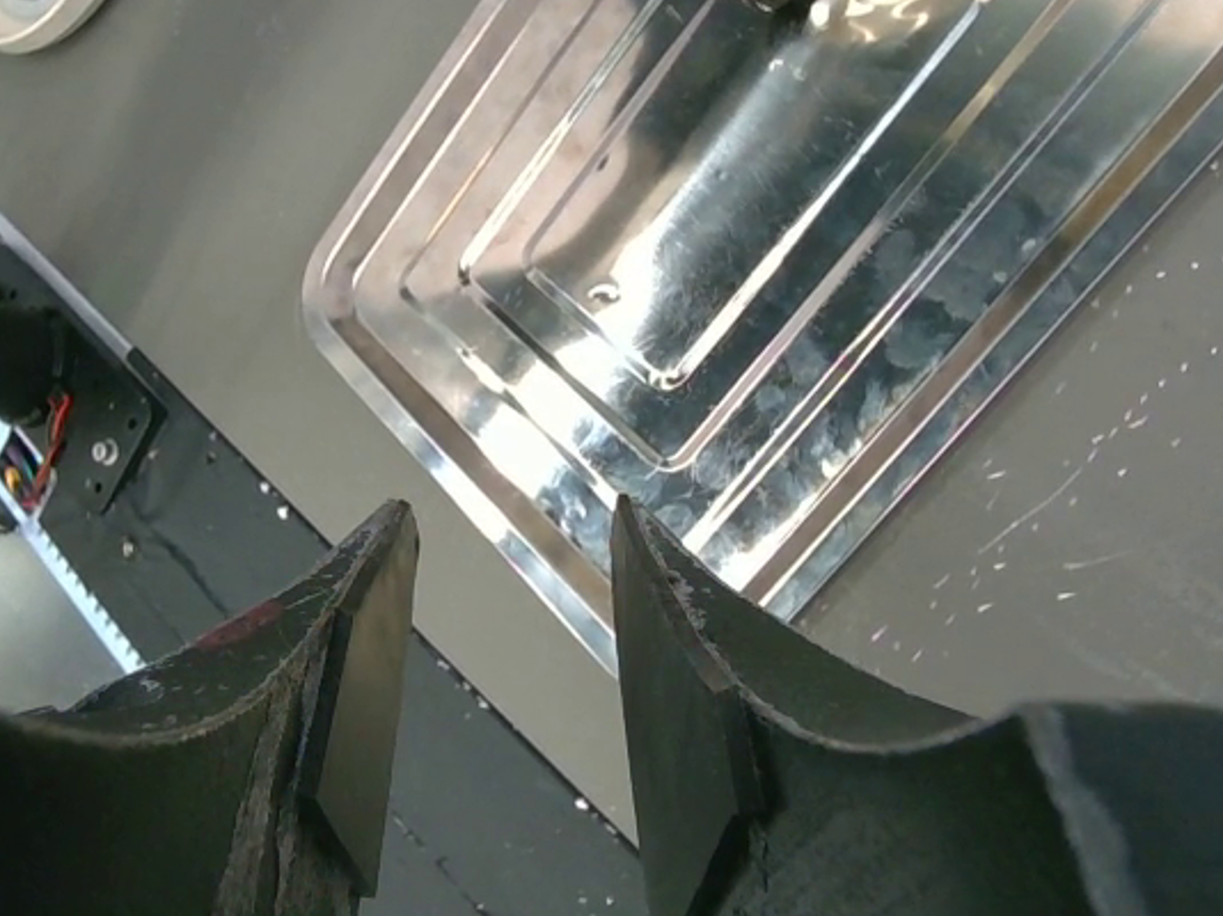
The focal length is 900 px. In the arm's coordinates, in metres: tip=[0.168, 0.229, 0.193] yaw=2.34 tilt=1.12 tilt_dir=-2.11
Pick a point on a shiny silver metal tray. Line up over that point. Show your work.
Shiny silver metal tray: pixel (720, 280)
Going straight down, the gripper lands at: (773, 544)
Offset right in the picture ≈ -0.015 m
Offset up in the picture ≈ 0.095 m
Picture right, in the arm's axes = (cos(yaw), sin(yaw)) = (cos(2.34), sin(2.34)) = (-0.696, 0.718)
Picture up, in the arm's axes = (-sin(yaw), cos(yaw)) = (-0.718, -0.696)
Move = offset right · picture right + offset up · picture up = -0.015 · (-0.696, 0.718) + 0.095 · (-0.718, -0.696) = (-0.058, -0.077) m
New position = tip + move = (0.168, 0.229) + (-0.058, -0.077) = (0.110, 0.152) m
Distance to move = √((-0.058)² + (-0.077)²) = 0.096 m
Lined up before moving (within 0.02 m)? 0.096 ≥ 0.02, so no
